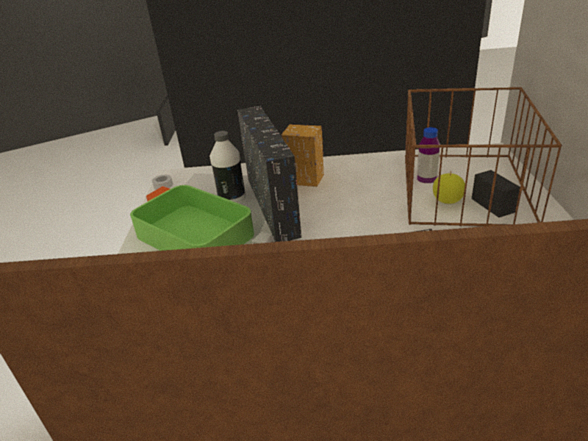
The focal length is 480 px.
the box at pixel column 271, row 173 to pixel column 475, row 196 dist:
0.464 m.
depth diff the bottle at pixel column 227, row 169 - the box at pixel column 271, row 173:
0.179 m.
depth of the block at pixel column 501, row 193:
0.963 m.
